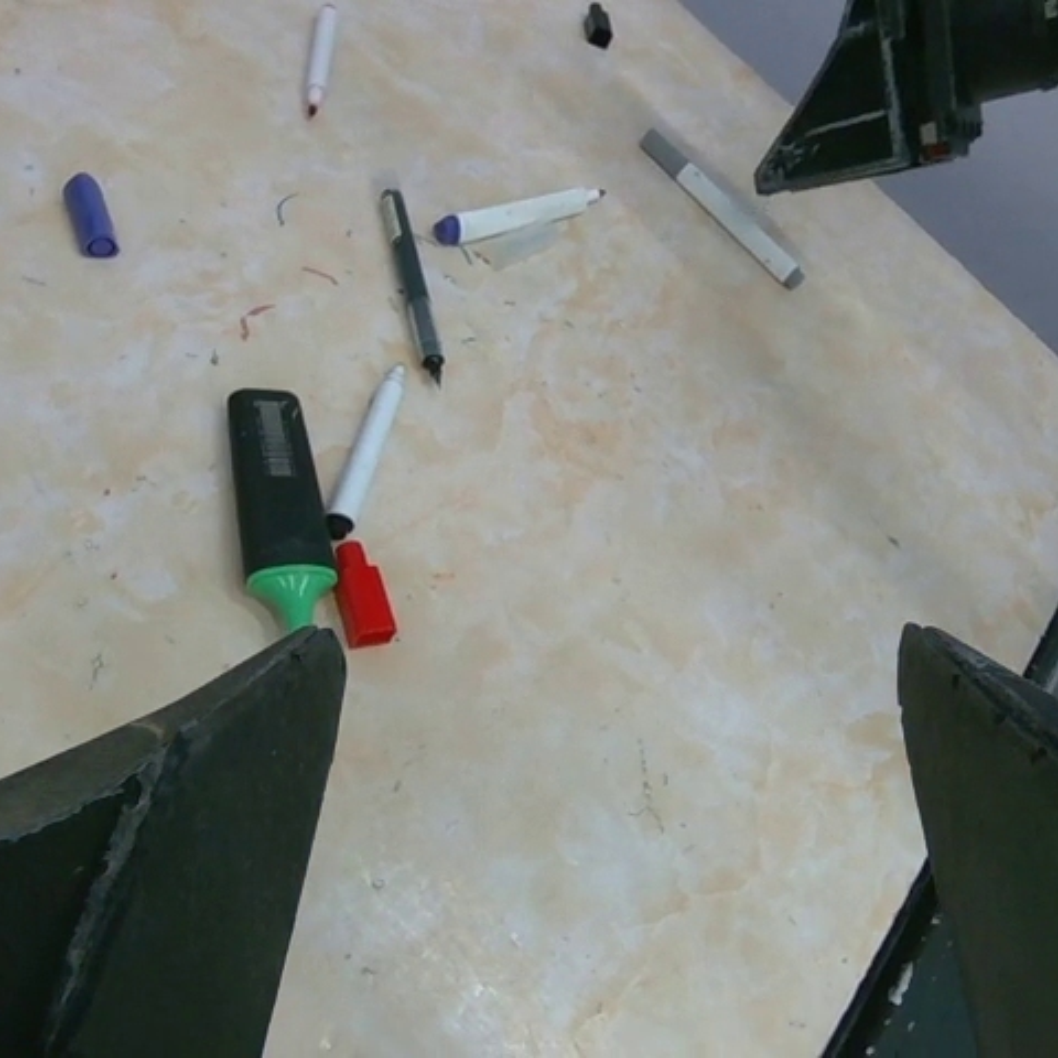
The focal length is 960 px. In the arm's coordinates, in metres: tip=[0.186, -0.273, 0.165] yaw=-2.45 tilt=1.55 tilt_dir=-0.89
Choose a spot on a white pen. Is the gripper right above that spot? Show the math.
White pen: pixel (314, 78)
Going straight down, the gripper lands at: (386, 924)
Offset right in the picture ≈ -0.097 m
Offset up in the picture ≈ 0.357 m
Picture right, in the arm's axes = (cos(yaw), sin(yaw)) = (cos(-2.45), sin(-2.45)) = (-0.770, -0.638)
Picture up, in the arm's axes = (-sin(yaw), cos(yaw)) = (0.638, -0.770)
Move = offset right * picture right + offset up * picture up = -0.097 * (-0.770, -0.638) + 0.357 * (0.638, -0.770) = (0.302, -0.213) m
Goal = tip + move = (0.186, -0.273) + (0.302, -0.213) = (0.488, -0.486) m
Distance to move = sqrt(0.302^2 + (-0.213)^2) = 0.370 m
Lined up (within 0.02 m)? 0.370 >= 0.02, so no
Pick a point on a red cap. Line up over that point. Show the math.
Red cap: pixel (366, 616)
Going straight down, the gripper lands at: (386, 924)
Offset right in the picture ≈ -0.024 m
Offset up in the picture ≈ 0.086 m
Picture right, in the arm's axes = (cos(yaw), sin(yaw)) = (cos(-2.45), sin(-2.45)) = (-0.770, -0.638)
Picture up, in the arm's axes = (-sin(yaw), cos(yaw)) = (0.638, -0.770)
Move = offset right * picture right + offset up * picture up = -0.024 * (-0.770, -0.638) + 0.086 * (0.638, -0.770) = (0.073, -0.051) m
Goal = tip + move = (0.186, -0.273) + (0.073, -0.051) = (0.259, -0.324) m
Distance to move = sqrt(0.073^2 + (-0.051)^2) = 0.089 m
Lined up before the move (within 0.02 m)? 0.089 >= 0.02, so no
